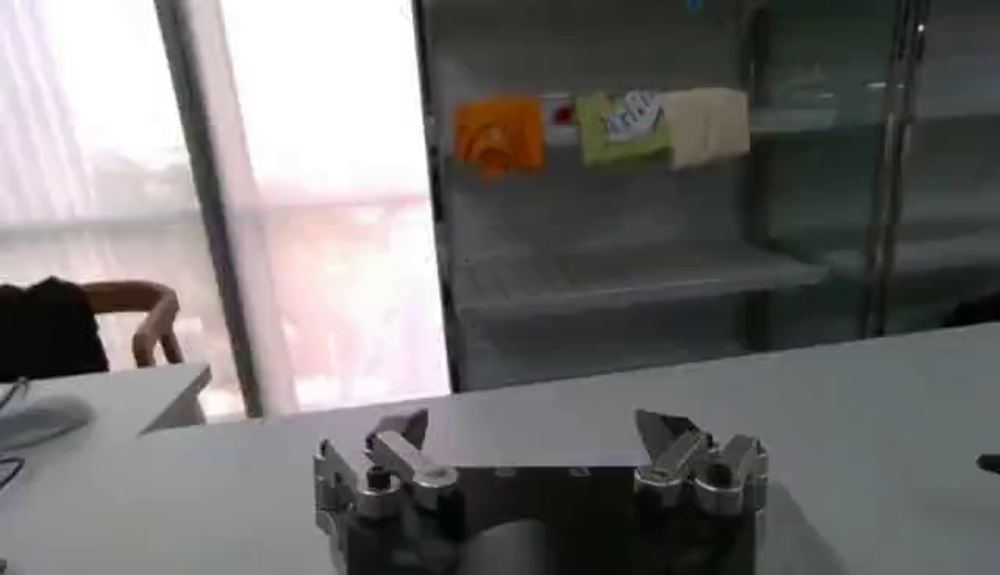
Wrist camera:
How broad is the fabric @ 497,135?
(A) 28.7 cm (B) 17.7 cm
B
